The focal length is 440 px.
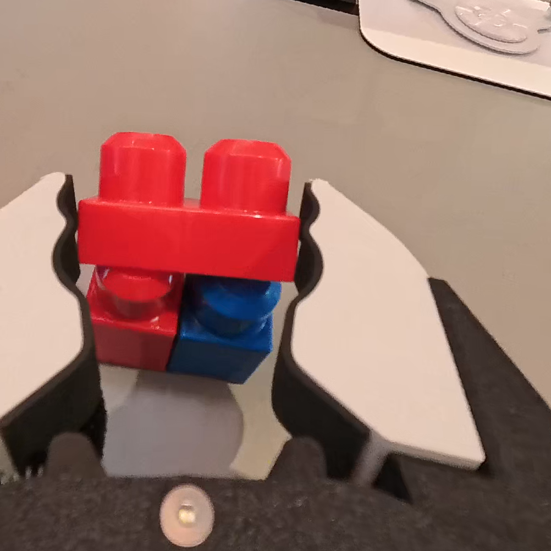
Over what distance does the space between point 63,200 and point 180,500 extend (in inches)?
3.01

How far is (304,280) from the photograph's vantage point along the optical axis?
10.8 cm

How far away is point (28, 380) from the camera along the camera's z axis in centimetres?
6.5

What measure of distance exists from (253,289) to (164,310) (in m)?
0.031

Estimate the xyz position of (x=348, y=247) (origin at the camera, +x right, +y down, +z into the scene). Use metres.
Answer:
(0.015, -0.007, 0.102)

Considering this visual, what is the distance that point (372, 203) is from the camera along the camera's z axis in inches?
9.98

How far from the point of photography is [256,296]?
14.1 centimetres

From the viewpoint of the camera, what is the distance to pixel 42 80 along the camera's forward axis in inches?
8.82

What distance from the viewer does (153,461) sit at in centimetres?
16.0

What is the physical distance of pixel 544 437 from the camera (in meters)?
0.075

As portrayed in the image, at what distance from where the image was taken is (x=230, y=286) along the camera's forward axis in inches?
5.51

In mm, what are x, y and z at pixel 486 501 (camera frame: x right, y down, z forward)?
(25, 27, 66)

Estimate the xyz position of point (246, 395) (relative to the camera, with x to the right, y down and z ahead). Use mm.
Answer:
(-14, 45, 182)

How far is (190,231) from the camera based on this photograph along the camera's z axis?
0.402 feet
